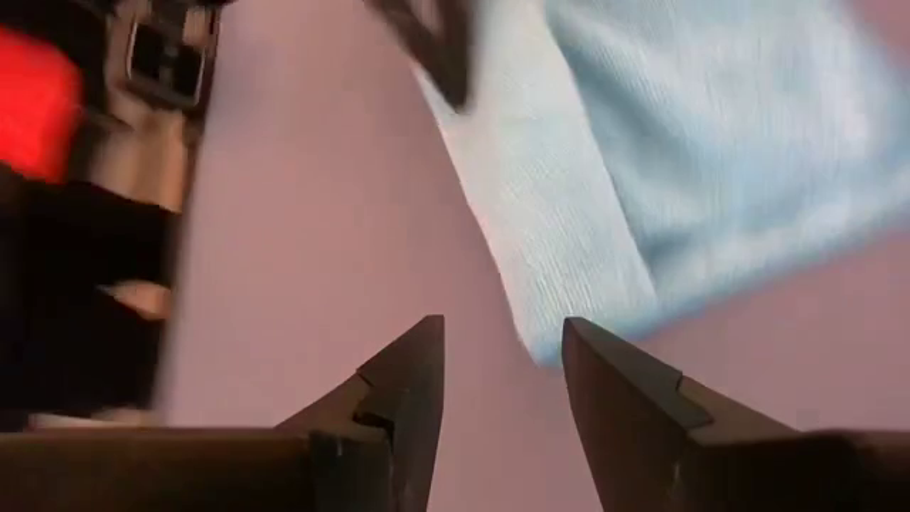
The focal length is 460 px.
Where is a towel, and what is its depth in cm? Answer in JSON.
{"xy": [640, 158], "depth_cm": 19.0}
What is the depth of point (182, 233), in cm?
30.9
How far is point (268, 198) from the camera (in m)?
0.282
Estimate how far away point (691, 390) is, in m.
0.070
